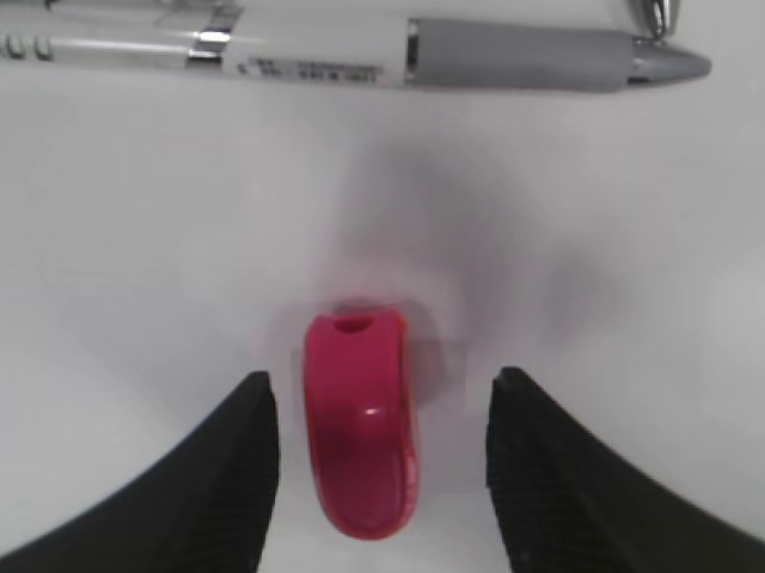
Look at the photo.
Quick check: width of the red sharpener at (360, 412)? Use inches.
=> Roughly 0.8in.
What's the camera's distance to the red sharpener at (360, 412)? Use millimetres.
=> Approximately 105mm.
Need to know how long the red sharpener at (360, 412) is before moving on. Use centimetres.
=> Probably 4.2cm.
